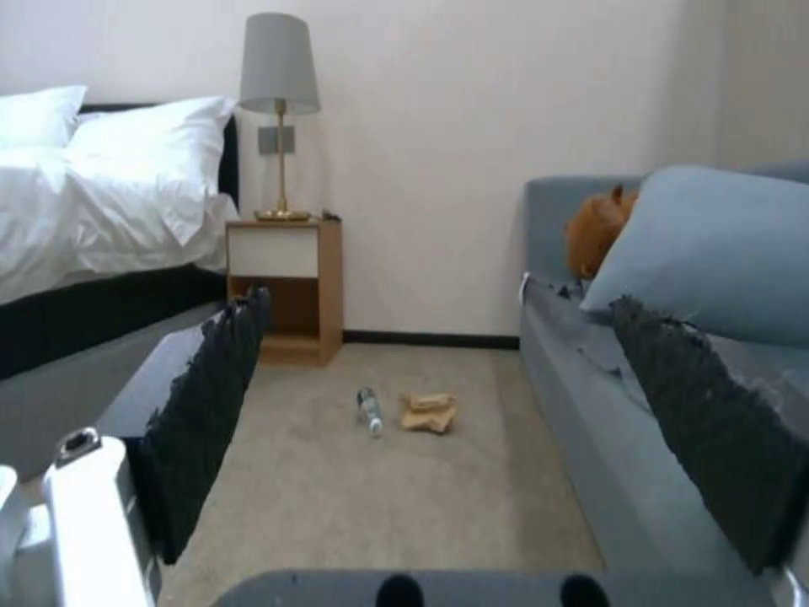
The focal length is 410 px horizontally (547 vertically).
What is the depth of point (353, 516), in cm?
85.0
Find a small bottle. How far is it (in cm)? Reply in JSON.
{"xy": [367, 410], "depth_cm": 119.3}
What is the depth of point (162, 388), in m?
0.070
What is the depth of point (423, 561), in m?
0.743
